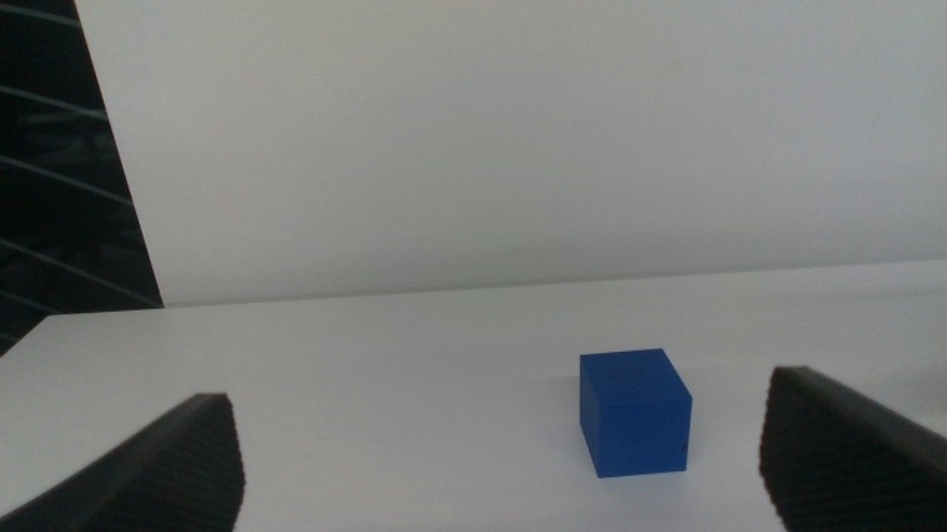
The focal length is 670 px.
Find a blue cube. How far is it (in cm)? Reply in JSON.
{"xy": [637, 399], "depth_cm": 35.5}
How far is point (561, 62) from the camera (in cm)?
56.0
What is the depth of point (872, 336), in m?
0.49
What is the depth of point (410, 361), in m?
0.50
